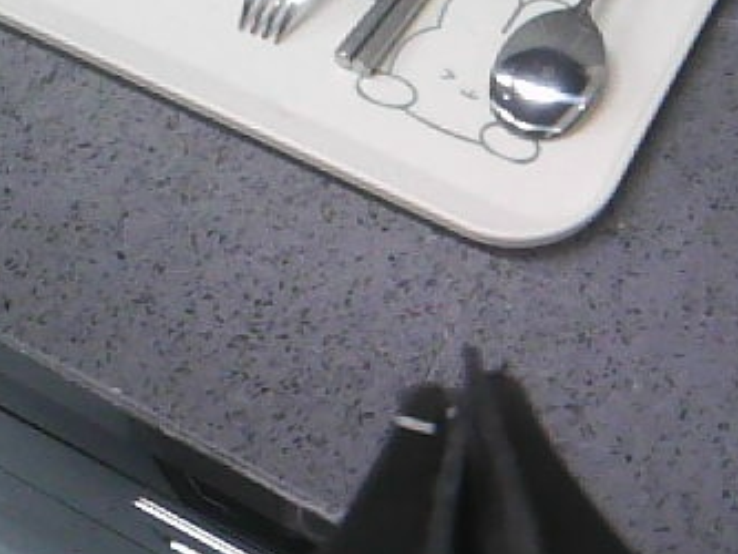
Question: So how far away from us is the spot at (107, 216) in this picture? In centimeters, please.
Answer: Its depth is about 35 centimeters.

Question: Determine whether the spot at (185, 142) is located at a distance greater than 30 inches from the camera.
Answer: Nope

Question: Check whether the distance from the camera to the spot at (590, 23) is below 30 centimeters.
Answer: Nope

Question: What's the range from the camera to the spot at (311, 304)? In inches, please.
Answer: 13 inches, roughly.

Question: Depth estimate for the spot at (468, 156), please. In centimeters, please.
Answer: It's about 35 centimeters away.

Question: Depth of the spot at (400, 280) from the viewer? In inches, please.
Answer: Roughly 13 inches from the viewpoint.

